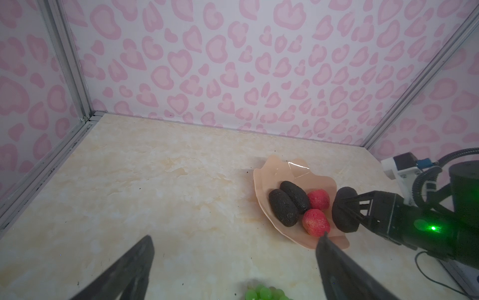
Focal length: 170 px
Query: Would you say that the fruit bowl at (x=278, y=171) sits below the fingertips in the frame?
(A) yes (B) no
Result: B
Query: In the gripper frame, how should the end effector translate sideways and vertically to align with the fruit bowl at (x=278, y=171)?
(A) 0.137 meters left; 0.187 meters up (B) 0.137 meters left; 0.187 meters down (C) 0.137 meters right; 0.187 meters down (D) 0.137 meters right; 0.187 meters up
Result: C
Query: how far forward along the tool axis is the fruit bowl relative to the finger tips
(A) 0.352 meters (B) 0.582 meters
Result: A
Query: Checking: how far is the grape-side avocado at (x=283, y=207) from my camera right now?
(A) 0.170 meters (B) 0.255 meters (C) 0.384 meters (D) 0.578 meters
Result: C
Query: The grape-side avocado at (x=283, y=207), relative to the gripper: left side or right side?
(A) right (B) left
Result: A
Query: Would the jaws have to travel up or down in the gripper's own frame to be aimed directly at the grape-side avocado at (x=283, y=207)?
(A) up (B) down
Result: B
